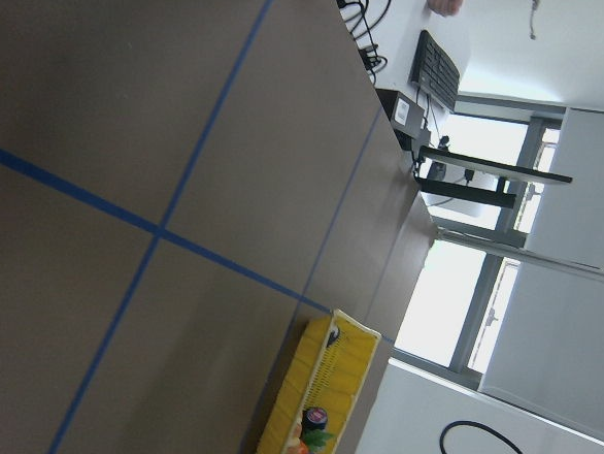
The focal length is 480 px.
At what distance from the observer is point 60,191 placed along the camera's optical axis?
38.9 centimetres

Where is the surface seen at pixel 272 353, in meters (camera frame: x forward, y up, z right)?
(0.793, -0.209, -0.049)

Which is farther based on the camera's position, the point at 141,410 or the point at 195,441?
the point at 195,441

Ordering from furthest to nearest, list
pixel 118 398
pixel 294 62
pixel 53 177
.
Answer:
pixel 294 62 → pixel 118 398 → pixel 53 177

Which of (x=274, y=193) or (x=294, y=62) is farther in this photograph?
(x=274, y=193)

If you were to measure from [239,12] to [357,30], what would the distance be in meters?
0.509

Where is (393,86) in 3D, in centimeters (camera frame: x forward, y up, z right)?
(120.0, 35.3, 22.8)

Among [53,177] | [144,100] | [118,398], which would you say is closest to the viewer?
[53,177]

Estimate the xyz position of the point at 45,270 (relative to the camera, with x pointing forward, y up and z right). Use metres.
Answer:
(0.397, -0.037, -0.214)

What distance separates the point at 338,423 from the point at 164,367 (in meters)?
0.591

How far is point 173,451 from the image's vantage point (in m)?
0.625

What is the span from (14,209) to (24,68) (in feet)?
0.343

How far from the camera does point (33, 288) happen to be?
39.1 centimetres

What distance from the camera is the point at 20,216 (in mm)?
366

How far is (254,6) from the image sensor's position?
1.741ft

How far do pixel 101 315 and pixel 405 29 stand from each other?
3.342 feet

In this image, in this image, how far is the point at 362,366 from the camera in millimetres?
1051

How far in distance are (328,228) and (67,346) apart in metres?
0.502

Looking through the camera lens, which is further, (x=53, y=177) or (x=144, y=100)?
(x=144, y=100)

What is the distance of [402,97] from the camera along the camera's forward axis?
1.109 meters

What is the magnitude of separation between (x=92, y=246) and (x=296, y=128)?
1.119 ft

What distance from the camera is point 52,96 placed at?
0.363 metres

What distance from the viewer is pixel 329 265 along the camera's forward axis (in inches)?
35.28
